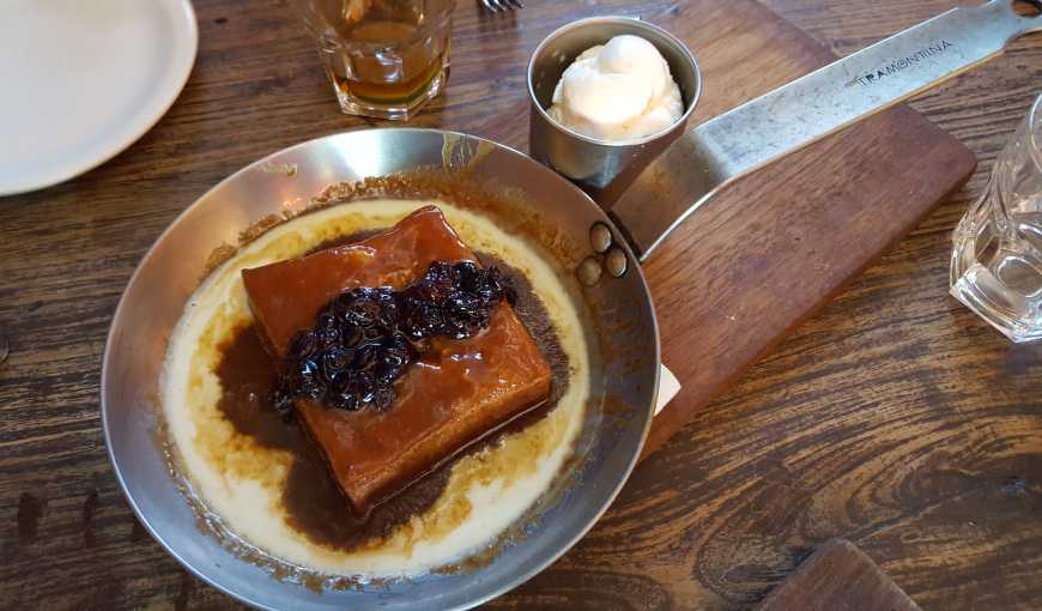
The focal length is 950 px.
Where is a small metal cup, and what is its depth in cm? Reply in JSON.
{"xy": [588, 151], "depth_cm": 33.9}
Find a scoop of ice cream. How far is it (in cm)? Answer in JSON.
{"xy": [617, 91], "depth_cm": 33.7}
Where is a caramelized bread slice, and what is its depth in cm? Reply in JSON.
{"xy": [426, 383], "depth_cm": 30.3}
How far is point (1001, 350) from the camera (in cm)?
35.1
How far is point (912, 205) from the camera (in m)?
0.370
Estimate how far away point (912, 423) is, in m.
0.334
